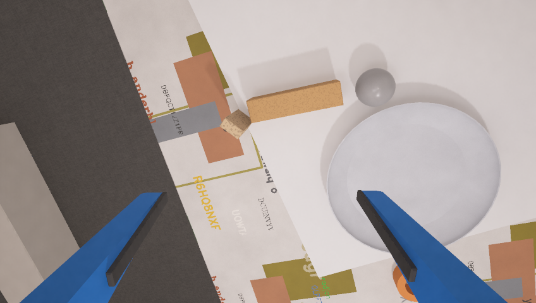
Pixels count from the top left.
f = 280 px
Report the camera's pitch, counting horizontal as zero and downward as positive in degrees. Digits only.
72
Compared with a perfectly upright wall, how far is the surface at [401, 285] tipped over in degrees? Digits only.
89
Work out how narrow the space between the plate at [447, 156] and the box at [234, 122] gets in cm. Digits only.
10.1
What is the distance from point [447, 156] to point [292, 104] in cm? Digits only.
19.0
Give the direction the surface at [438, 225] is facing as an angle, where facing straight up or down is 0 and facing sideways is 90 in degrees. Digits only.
25
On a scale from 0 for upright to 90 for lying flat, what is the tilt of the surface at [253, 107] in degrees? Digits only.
90
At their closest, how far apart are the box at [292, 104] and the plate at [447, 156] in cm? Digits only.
3.0
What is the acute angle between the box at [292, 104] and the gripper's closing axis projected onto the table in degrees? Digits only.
12
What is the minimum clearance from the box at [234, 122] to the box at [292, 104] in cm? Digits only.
0.5
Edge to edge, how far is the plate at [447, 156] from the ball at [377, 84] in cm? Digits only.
0.5
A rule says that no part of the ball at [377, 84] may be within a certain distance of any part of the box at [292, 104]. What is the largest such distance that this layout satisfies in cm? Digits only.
1.6
